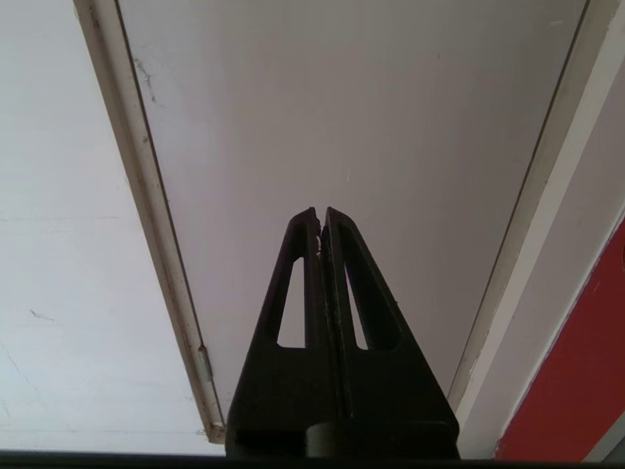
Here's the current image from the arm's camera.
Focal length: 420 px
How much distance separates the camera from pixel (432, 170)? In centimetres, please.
58.8 centimetres.

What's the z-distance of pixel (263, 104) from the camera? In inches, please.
20.6 inches.

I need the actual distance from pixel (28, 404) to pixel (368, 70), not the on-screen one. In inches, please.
37.4 inches.

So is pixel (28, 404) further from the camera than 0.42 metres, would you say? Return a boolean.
True

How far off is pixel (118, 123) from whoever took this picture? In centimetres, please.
51.0 centimetres.

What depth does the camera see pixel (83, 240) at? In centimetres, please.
59.7 centimetres.

